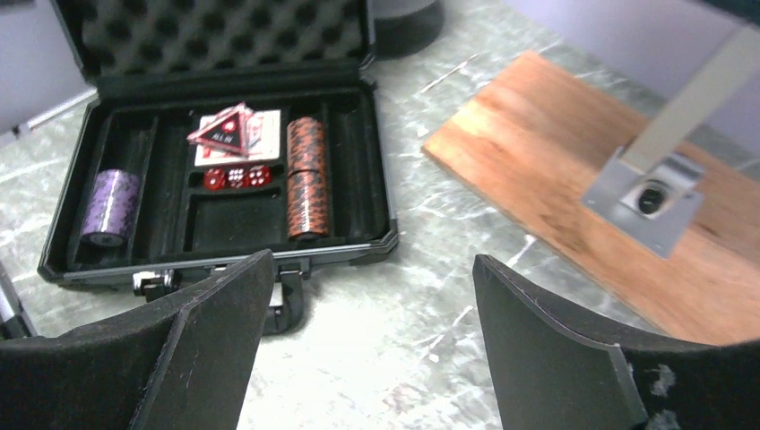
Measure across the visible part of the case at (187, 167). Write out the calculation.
Actual span ≈ 31.6 cm
Opposite edges: (70, 167), (384, 167)
Apparent span = 384 − 70 = 314 px
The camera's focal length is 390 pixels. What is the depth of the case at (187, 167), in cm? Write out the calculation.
Distance = focal length × actual span ÷ apparent span = 390 × 31.6 ÷ 314 = 39.2 cm
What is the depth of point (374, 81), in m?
0.441
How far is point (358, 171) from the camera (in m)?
0.432
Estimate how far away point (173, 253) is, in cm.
38.5
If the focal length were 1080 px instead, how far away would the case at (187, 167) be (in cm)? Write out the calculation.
Distance = focal length × actual span ÷ apparent span = 1080 × 31.6 ÷ 314 = 108.7 cm
